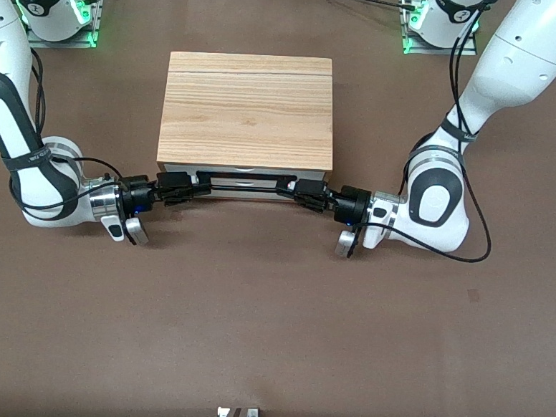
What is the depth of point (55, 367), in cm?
100.1
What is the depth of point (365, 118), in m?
1.192
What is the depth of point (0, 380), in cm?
99.5
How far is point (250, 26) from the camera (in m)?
1.277
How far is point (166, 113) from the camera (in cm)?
95.6
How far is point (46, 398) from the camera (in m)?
0.980
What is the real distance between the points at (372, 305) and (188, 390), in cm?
44.1
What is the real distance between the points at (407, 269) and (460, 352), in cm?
20.4
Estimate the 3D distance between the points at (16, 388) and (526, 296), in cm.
113.0
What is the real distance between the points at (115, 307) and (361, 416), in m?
0.575
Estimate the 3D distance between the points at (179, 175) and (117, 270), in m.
0.306
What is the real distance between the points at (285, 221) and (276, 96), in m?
0.298
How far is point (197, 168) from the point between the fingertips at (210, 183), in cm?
4.5
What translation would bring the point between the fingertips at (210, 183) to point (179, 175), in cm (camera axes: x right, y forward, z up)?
-5.6, -5.1, 1.3
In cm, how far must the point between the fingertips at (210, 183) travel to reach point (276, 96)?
22.8
